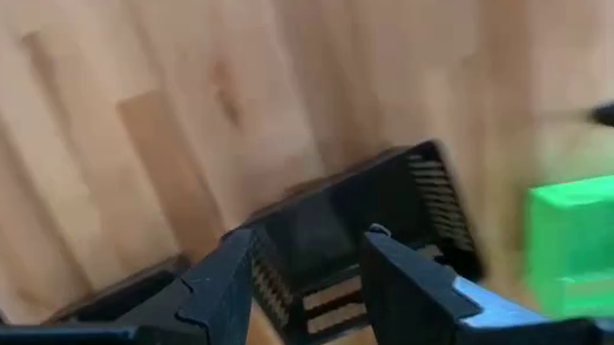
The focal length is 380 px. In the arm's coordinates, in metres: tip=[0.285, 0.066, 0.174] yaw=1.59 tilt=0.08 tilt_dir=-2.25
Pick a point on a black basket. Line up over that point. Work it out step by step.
Black basket: pixel (395, 194)
Spot straight below the gripper: (302, 129)
Offset right in the picture: about 0.075 m
Offset up in the picture: about -0.050 m
Picture right, in the arm's axes = (cos(yaw), sin(yaw)) = (cos(1.59), sin(1.59)) = (-0.019, 1.000)
Picture up, in the arm's axes = (-sin(yaw), cos(yaw)) = (-1.000, -0.019)
Move = offset right * picture right + offset up * picture up = 0.075 * (-0.019, 1.000) + (-0.050) * (-1.000, -0.019) = (0.049, 0.076) m
Target = tip + move = (0.285, 0.066) + (0.049, 0.076) = (0.334, 0.142) m
Length of the move = sqrt(0.049^2 + 0.076^2) = 0.090 m
Lined up already (within 0.02 m)? 0.090 >= 0.02, so no
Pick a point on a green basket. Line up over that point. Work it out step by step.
Green basket: pixel (585, 212)
Spot straight below the gripper: (302, 129)
Offset right in the picture: about 0.228 m
Offset up in the picture: about -0.064 m
Picture right, in the arm's axes = (cos(yaw), sin(yaw)) = (cos(1.59), sin(1.59)) = (-0.019, 1.000)
Picture up, in the arm's axes = (-sin(yaw), cos(yaw)) = (-1.000, -0.019)
Move = offset right * picture right + offset up * picture up = 0.228 * (-0.019, 1.000) + (-0.064) * (-1.000, -0.019) = (0.060, 0.229) m
Target = tip + move = (0.285, 0.066) + (0.060, 0.229) = (0.345, 0.295) m
Length of the move = sqrt(0.060^2 + 0.229^2) = 0.237 m
Lined up already (within 0.02 m)? 0.237 >= 0.02, so no
